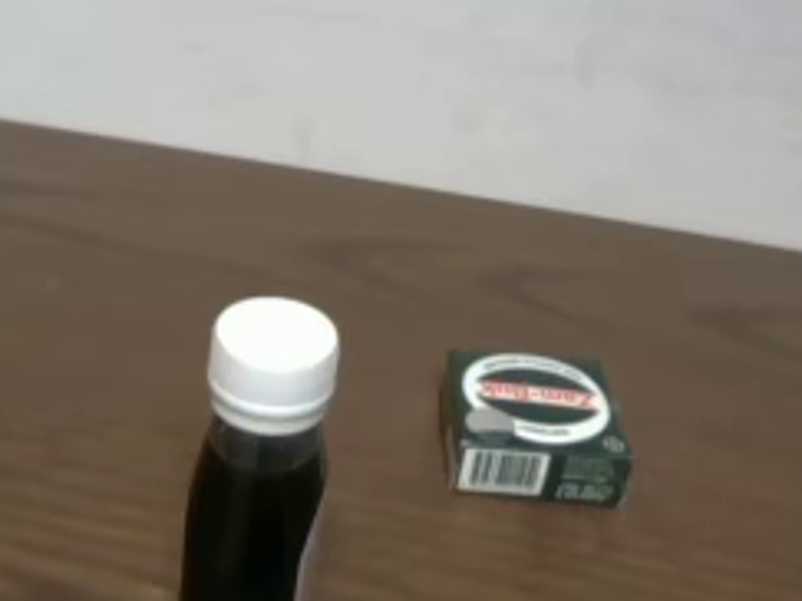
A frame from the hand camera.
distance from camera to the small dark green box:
37.9 centimetres
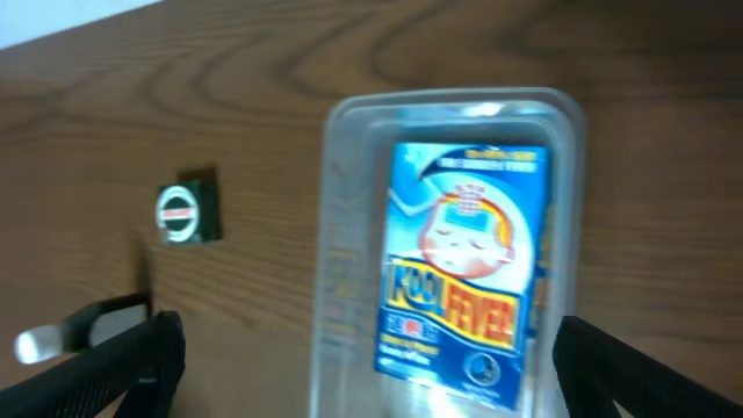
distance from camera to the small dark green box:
36.4 centimetres
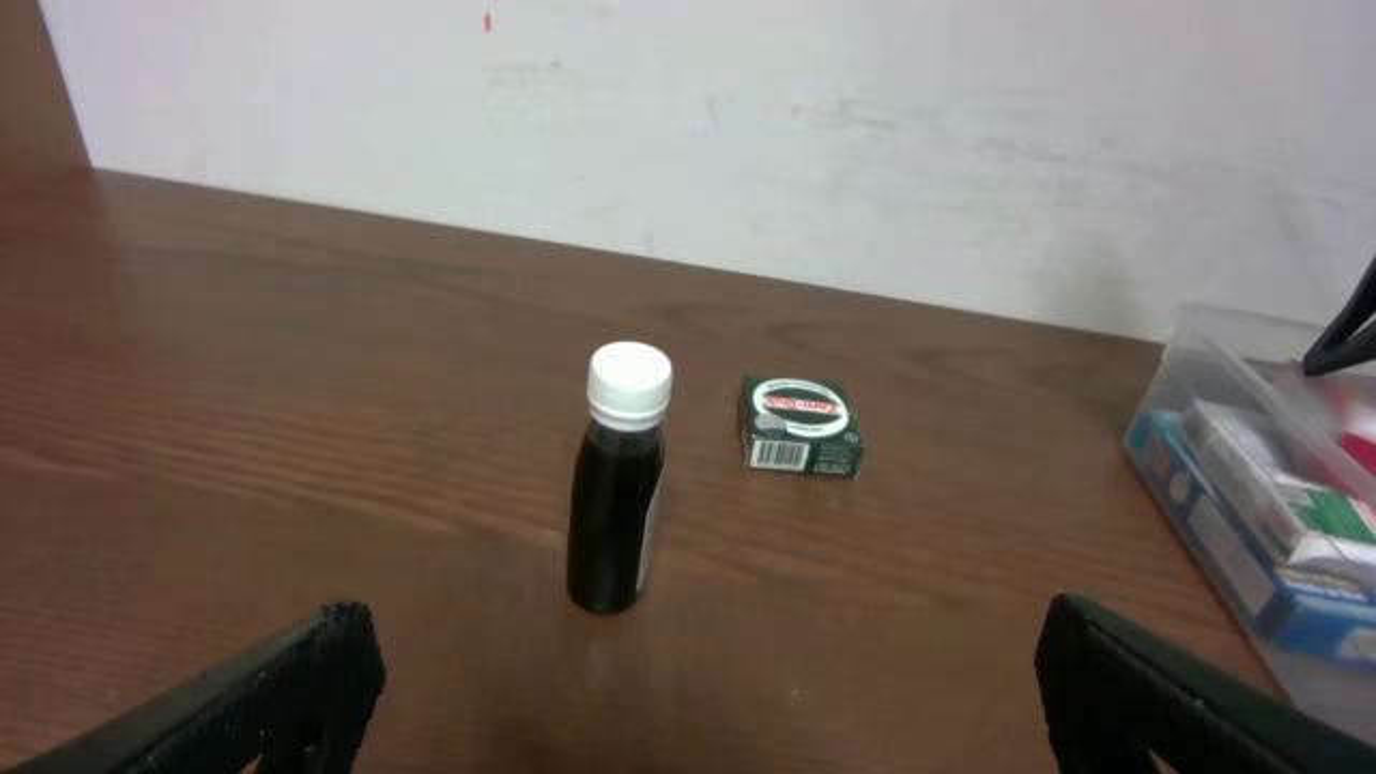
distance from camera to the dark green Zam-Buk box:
38.1 centimetres
